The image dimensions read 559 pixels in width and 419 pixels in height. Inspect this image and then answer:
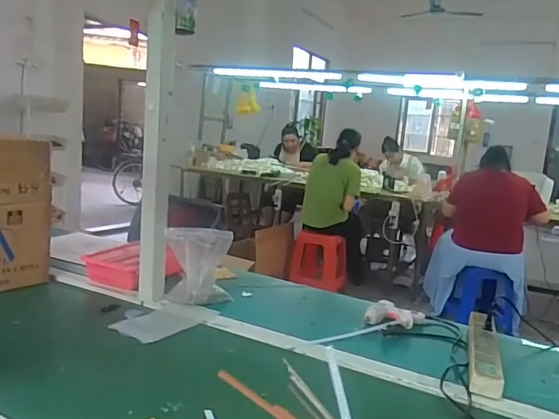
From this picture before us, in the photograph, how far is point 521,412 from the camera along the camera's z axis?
2.338ft

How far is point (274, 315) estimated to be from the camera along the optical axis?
106.0cm

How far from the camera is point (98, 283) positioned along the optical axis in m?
1.14

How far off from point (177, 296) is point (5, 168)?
46.1cm

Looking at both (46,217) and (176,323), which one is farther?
(46,217)

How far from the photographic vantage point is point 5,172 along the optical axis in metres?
1.07

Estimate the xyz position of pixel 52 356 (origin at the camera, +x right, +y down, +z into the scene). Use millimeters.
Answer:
(-392, 255, 850)

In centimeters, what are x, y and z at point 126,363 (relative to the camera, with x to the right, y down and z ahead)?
(-26.7, 27.1, 85.0)

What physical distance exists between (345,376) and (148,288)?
49.6 centimetres

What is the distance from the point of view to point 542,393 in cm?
77.4

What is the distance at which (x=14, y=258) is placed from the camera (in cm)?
110.9

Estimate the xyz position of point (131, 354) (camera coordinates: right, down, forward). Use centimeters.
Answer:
(-26.5, 26.1, 87.0)

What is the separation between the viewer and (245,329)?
3.168 feet

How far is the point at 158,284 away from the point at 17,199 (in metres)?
0.36

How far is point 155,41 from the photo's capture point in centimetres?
100.9

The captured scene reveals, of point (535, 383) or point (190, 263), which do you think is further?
point (190, 263)

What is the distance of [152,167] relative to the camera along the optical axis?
102.9 cm

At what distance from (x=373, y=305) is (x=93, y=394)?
597 millimetres

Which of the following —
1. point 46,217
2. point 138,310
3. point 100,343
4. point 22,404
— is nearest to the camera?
point 22,404

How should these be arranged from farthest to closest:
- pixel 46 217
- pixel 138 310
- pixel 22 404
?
pixel 46 217
pixel 138 310
pixel 22 404

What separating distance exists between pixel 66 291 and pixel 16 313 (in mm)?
137

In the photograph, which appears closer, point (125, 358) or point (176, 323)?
point (125, 358)

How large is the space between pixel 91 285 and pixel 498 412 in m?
0.90
